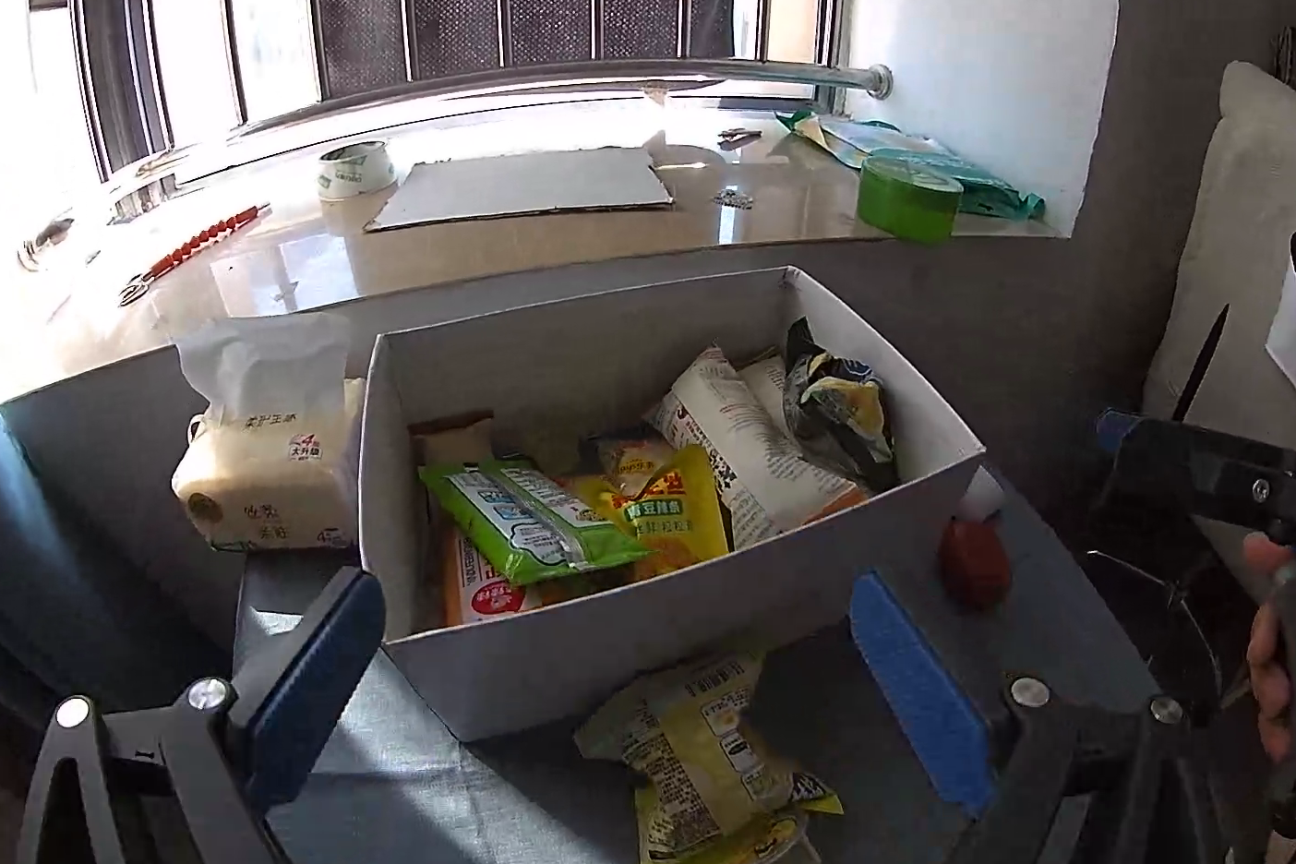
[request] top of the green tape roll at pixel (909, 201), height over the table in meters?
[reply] 0.170 metres.
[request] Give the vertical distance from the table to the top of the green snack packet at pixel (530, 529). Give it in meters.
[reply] 0.085 metres.
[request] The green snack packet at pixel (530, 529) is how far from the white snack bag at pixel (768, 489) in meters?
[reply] 0.124 metres.
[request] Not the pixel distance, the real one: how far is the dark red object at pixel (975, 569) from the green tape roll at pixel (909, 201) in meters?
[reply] 0.313 metres.
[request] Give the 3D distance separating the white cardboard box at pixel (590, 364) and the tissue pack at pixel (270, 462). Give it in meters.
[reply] 0.215 metres.
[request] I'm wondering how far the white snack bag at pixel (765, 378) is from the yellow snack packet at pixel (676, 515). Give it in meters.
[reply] 0.138 metres.
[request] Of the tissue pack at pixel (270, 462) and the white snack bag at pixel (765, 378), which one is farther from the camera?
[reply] The white snack bag.
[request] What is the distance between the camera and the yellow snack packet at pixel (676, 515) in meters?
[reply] 0.300 metres.
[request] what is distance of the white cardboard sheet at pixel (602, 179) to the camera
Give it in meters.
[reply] 0.526 metres.
